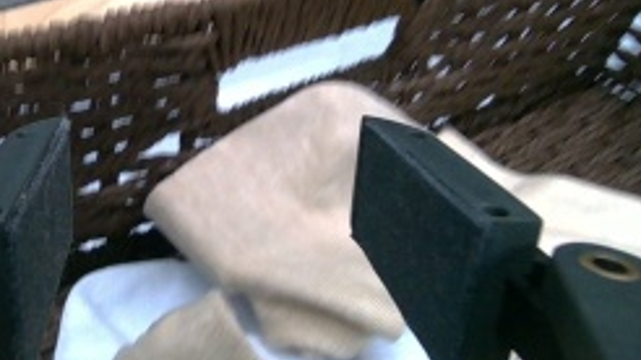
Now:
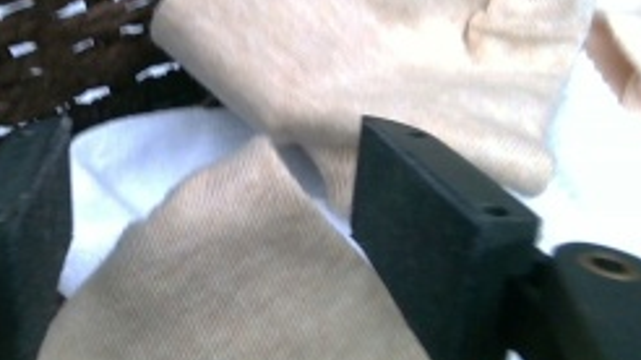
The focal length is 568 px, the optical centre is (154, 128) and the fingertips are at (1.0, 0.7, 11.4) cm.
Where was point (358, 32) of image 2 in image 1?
[286, 217]
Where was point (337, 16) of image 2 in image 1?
[272, 205]
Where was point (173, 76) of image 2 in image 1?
[154, 235]
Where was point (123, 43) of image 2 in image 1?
[123, 212]
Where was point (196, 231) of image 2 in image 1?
[169, 354]
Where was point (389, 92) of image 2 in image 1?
[304, 261]
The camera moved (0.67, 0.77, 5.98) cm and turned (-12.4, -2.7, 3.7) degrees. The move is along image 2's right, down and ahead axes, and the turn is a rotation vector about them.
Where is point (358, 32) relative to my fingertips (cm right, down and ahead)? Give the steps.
In image 1: (286, 217)
Lens distortion: small
Without the rotation = (286, 217) rotated by (12.4, 2.7, -3.7) degrees = (315, 84)
Shift in y = 84 - 32 = 52 px
Pixels from centre = 84 - 128 = -44 px
Depth = (focal length · move down - pixels from centre · move ahead) / shift = (568 · 0.77 - (-44) · 5.98) / 52 = (437.36 - (-263.12)) / 52 = 700.48 / 52 = 13.5 cm
Right of the camera = (x - centre x) · depth / focal length = (358 - 154) · 13.5 / 568 = 4.8 cm
Down from the camera = (y - centre y) · depth / focal length = (32 - 128) · 13.5 / 568 = -2.3 cm
From the fingertips = (right, down, depth) - fingertips = (4.8, -2.3, 13.5) - (1.0, 0.7, 11.4) = (3.8, -3.0, 2.1) cm
If I closed now, would that point be between the fingertips? no
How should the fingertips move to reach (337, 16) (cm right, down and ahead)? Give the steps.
In image 1: (272, 205)
Lens distortion: small
Without the rotation = (272, 205) rotated by (12.4, 2.7, -3.7) degrees = (301, 73)
Shift in y = 73 - 16 = 57 px
Pixels from centre = 73 - 128 = -55 px
Depth = (focal length · move down - pixels from centre · move ahead) / shift = (568 · 0.77 - (-55) · 5.98) / 57 = (437.36 - (-328.9)) / 57 = 766.26 / 57 = 13.4 cm
Right of the camera = (x - centre x) · depth / focal length = (337 - 154) · 13.4 / 568 = 4.3 cm
Down from the camera = (y - centre y) · depth / focal length = (16 - 128) · 13.4 / 568 = -2.6 cm
From the fingertips = (right, down, depth) - fingertips = (4.3, -2.6, 13.4) - (1.0, 0.7, 11.4) = (3.3, -3.3, 2.0) cm
If I closed now, would that point be between the fingertips? no
